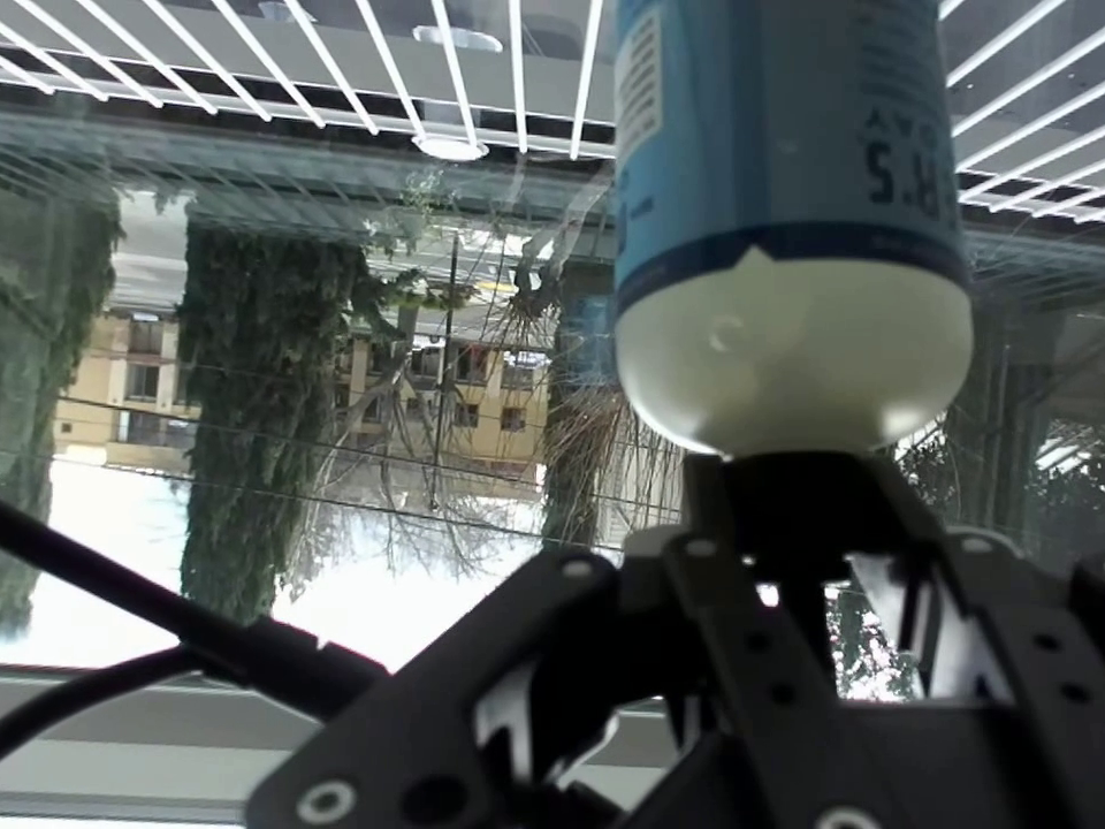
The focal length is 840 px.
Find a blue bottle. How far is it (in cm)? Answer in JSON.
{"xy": [785, 150], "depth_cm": 14.0}
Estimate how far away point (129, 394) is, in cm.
47.7
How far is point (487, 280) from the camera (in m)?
0.494
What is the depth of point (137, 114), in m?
0.460
